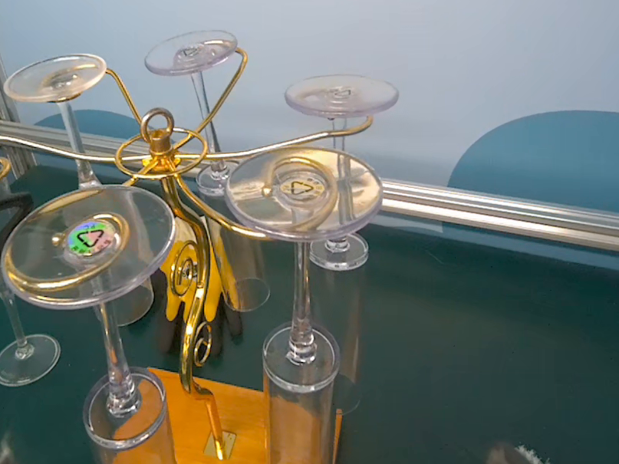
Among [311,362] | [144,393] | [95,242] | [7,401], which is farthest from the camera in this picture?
[7,401]

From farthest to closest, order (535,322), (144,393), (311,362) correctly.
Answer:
(535,322), (311,362), (144,393)

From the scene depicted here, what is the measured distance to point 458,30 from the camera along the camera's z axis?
1.959 ft

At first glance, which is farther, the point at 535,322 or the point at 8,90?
the point at 535,322

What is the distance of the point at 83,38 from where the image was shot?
2.472ft

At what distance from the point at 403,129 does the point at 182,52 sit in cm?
38.3

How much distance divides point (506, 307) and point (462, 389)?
13.0 centimetres

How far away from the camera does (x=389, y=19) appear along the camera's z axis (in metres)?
0.610

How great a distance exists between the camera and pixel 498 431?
533 mm

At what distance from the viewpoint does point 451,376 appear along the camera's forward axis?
57.7cm

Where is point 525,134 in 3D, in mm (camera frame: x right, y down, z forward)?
(251, -113, 649)

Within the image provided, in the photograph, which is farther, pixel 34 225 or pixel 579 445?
pixel 579 445

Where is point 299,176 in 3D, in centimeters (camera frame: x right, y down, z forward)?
(-0.6, -2.6, 24.4)

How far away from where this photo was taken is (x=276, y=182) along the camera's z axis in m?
0.239

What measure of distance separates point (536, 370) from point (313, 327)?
36.4cm

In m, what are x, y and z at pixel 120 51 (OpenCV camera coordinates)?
(-0.294, -0.263, 0.746)

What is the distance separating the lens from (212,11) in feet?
2.184

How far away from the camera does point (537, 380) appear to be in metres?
0.574

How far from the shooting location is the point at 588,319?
2.078 feet

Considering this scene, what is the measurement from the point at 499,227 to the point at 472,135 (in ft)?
0.363

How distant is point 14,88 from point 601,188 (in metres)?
0.639

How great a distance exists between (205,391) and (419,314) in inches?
11.76

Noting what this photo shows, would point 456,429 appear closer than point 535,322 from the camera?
Yes
